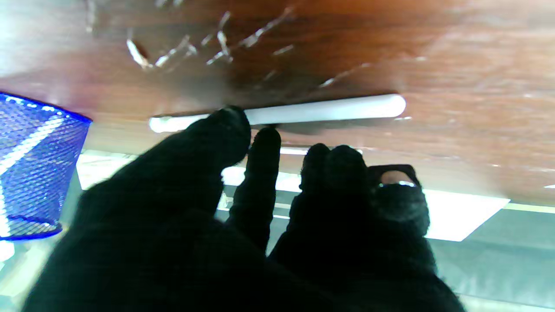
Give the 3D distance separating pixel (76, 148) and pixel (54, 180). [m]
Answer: around 0.030 meters
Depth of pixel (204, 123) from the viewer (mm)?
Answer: around 85 millimeters
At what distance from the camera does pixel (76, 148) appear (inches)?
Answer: around 8.1 inches
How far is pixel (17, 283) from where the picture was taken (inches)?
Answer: around 21.7 inches
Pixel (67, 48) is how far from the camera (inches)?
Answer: around 3.4 inches
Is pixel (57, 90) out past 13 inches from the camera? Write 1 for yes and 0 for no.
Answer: 0
